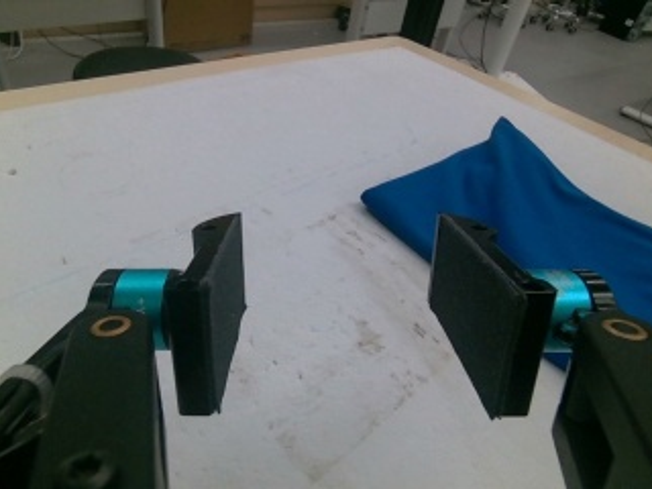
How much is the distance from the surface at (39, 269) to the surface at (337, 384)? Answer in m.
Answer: About 0.171 m.
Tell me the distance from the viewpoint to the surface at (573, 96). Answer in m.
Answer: About 2.672 m.
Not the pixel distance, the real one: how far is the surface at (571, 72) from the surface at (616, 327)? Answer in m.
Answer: About 3.562 m.
